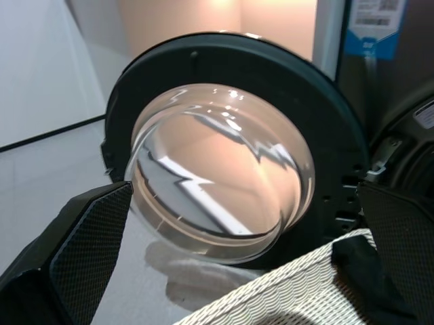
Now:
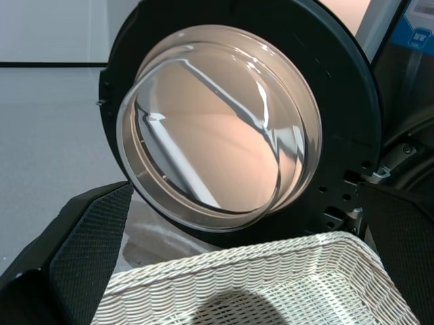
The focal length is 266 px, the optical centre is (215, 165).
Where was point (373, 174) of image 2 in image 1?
[369, 173]
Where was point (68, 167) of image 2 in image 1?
hidden
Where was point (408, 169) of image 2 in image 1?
[400, 159]
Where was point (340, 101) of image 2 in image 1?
[315, 120]
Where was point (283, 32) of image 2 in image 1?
[244, 77]
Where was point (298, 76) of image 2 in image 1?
[270, 109]
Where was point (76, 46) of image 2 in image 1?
[75, 108]
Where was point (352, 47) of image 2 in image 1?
[309, 73]
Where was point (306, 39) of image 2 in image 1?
[267, 78]
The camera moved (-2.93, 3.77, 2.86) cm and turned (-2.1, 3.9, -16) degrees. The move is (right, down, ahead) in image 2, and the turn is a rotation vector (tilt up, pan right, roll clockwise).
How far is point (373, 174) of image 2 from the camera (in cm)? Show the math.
Match in image 1: (369, 173)
Lens distortion: small
With the camera's turn undone = (369, 173) rotated by (2.1, -3.9, 16) degrees = (339, 201)
Parallax in x = 339 − 373 = -34 px
Pixels from centre = 339 − 215 = 124 px
Depth = (focal length × move right − pixels from centre × move ahead) ÷ parallax = (266 × (-2.93) − 124 × 2.86) ÷ (-34) = (-779.38 − 354.64) ÷ (-34) = -1134.02 ÷ (-34) = 33.4 cm
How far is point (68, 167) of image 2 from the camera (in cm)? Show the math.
Match in image 1: hidden, so can't triangulate
Depth by eye ≈ 82.1 cm
